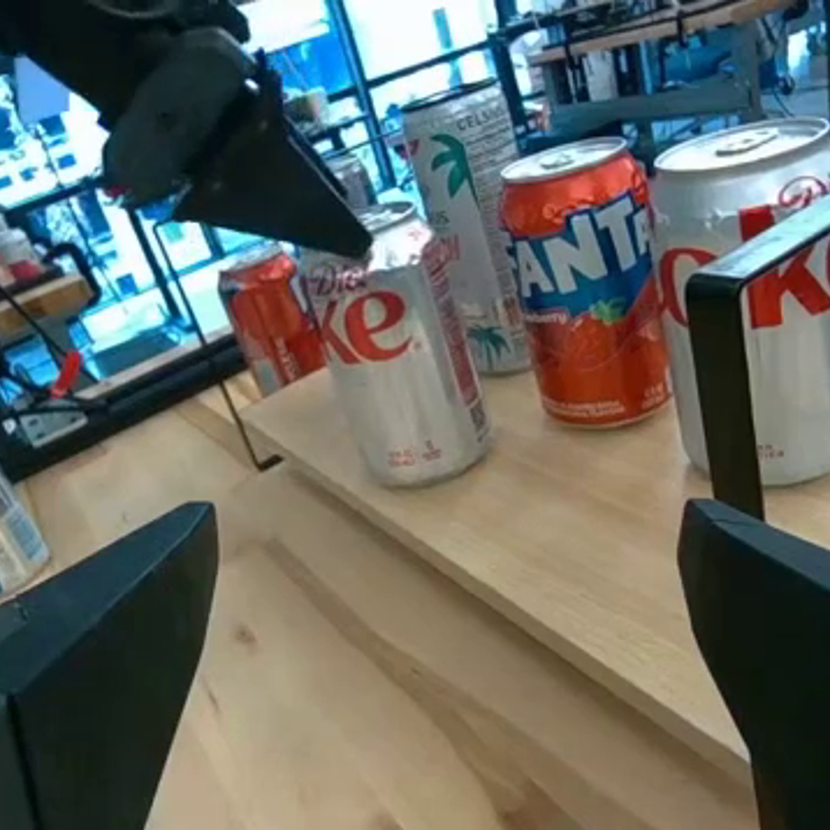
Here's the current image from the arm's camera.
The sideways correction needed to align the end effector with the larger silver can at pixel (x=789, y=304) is 11.7 centimetres right.
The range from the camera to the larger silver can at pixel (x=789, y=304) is 24.6 centimetres.
